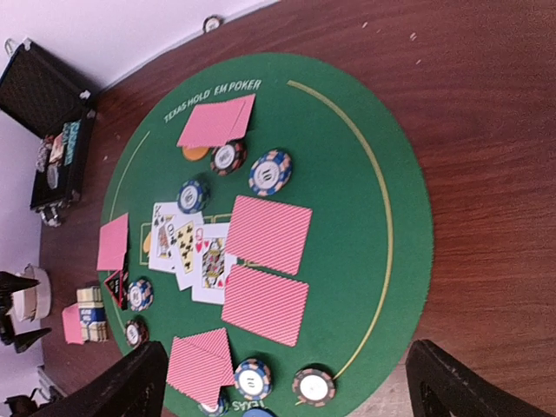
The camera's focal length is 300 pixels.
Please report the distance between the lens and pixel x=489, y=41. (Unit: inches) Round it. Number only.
9
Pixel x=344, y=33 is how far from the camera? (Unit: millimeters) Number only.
294
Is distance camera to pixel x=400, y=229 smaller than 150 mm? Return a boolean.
False
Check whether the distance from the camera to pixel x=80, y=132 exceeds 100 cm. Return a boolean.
False
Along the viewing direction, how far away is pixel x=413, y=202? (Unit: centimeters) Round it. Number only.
23
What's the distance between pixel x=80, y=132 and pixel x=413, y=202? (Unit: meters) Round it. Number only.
0.61
